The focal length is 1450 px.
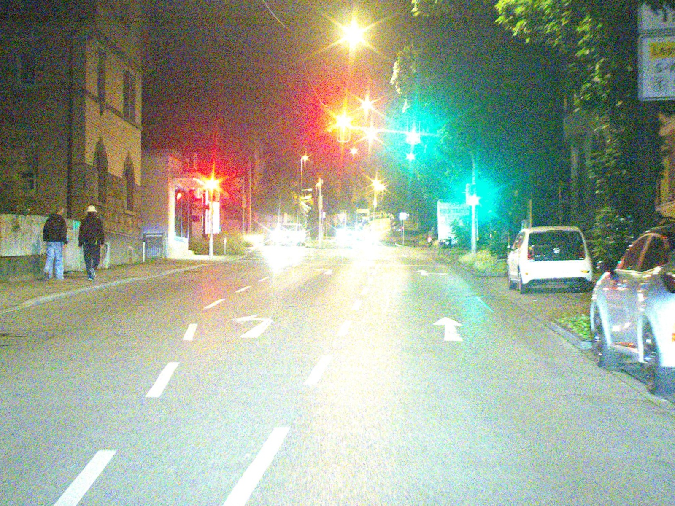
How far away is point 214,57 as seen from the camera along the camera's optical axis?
212 feet

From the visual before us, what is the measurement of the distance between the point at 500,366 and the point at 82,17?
2751 cm

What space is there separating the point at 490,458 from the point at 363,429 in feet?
5.23

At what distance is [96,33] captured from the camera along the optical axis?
135ft

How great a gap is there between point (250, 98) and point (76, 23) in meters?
24.3

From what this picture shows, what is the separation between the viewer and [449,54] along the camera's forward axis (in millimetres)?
47009

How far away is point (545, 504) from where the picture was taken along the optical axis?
8062 mm

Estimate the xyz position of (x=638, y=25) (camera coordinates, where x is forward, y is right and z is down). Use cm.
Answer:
(1764, 368, -277)

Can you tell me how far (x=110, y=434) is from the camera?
34.7 feet

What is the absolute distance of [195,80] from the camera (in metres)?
65.0

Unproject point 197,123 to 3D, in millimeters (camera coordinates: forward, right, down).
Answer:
(65986, -6379, -5885)

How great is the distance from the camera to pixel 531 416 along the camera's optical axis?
38.5ft

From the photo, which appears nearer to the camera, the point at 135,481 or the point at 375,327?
the point at 135,481

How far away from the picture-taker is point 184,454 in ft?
31.6

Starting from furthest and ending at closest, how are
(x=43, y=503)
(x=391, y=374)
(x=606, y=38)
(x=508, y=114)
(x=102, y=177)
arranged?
(x=508, y=114), (x=102, y=177), (x=606, y=38), (x=391, y=374), (x=43, y=503)

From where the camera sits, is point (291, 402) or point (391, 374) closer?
point (291, 402)

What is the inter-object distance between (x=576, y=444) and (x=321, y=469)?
219 cm

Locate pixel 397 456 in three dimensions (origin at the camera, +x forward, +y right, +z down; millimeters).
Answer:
(9716, 405, 1358)

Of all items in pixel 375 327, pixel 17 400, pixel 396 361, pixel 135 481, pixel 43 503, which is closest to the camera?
pixel 43 503

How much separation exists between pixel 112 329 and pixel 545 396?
8.94m

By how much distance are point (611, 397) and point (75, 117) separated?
30.2 metres

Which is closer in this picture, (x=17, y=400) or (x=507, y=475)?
(x=507, y=475)

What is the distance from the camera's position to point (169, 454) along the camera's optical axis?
31.6ft
